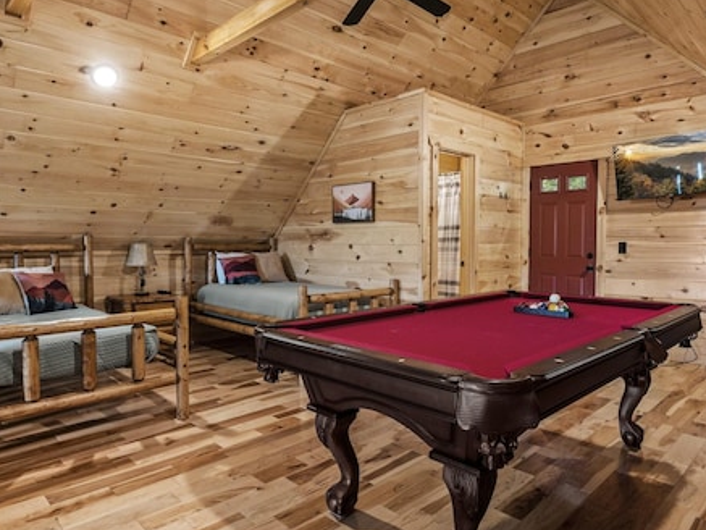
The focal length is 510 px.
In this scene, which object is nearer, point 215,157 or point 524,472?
point 524,472

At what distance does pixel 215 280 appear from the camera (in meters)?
5.69

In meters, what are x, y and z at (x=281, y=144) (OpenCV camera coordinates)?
(-0.70, -1.19, 5.09)

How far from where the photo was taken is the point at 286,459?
2714 mm

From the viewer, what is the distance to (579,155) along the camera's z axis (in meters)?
5.32

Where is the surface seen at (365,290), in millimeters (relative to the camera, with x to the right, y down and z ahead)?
(118, 221, 4592)

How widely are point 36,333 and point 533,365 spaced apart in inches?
99.1

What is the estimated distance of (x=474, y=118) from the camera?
4984 mm

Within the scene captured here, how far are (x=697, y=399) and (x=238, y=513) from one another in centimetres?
335

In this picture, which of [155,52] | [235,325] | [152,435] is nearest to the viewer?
[152,435]

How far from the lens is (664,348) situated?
208cm

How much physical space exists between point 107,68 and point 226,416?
2.53 meters

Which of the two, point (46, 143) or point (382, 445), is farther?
point (46, 143)

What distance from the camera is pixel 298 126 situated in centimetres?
500

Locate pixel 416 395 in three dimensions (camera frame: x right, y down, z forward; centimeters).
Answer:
(18, 37, 147)

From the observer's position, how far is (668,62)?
4733mm

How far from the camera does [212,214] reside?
5.47 meters

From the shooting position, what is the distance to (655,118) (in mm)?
4846

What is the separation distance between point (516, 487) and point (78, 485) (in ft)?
6.77

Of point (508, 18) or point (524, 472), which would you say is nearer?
point (524, 472)

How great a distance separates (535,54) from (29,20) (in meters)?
4.74

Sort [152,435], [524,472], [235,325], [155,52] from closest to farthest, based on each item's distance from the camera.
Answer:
[524,472] < [152,435] < [155,52] < [235,325]

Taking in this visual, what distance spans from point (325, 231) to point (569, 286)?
266cm
